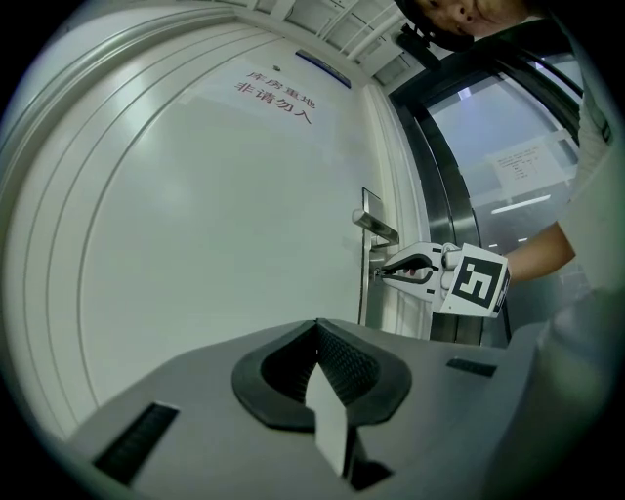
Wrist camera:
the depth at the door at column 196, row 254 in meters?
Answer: It's 0.142 meters away.
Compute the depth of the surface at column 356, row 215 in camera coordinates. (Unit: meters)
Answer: 0.205 meters, roughly.
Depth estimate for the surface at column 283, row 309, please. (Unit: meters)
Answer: Maybe 0.188 meters.
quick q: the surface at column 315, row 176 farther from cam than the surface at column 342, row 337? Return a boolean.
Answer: true
